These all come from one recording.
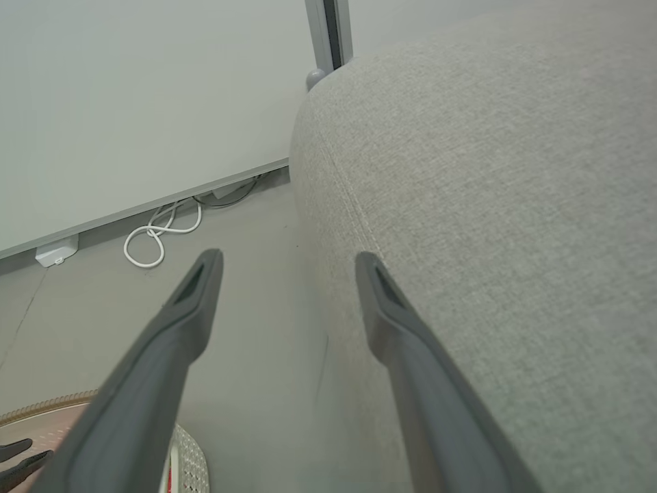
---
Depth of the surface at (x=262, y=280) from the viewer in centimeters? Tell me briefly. Estimated at 62.4 centimetres.
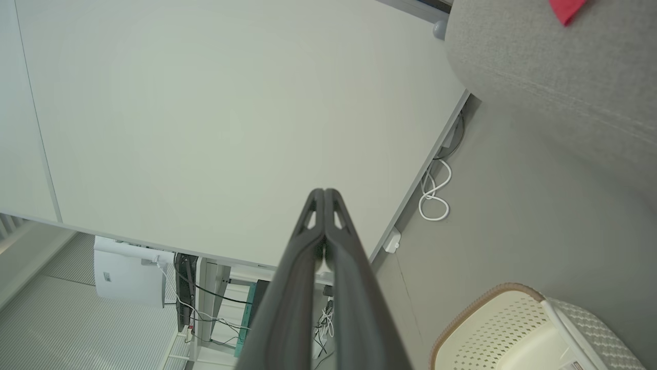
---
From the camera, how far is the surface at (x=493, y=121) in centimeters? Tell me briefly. 67.0 centimetres, roughly.
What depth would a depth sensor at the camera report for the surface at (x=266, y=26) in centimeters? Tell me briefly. Around 58.8 centimetres.
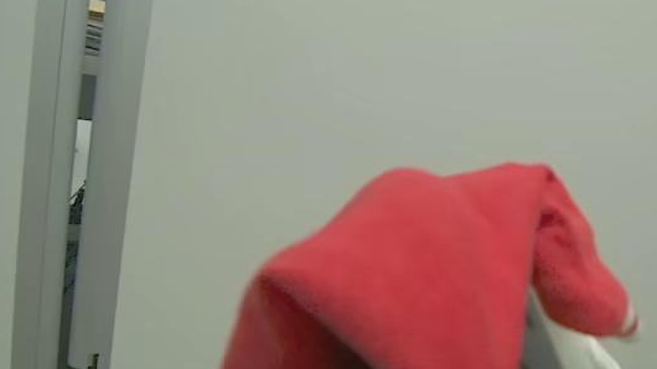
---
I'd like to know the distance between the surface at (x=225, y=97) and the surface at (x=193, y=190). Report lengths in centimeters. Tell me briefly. About 8.4 centimetres apart.
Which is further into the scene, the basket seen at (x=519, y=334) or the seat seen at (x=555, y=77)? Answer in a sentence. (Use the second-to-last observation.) The more distant is the basket.
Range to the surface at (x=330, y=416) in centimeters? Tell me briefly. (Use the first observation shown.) 45.3 centimetres.
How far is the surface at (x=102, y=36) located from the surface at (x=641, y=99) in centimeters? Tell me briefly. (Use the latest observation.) Roughly 52.5 centimetres.
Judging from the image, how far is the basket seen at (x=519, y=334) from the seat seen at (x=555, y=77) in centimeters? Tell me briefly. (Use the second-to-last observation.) About 47.1 centimetres, straight-line.
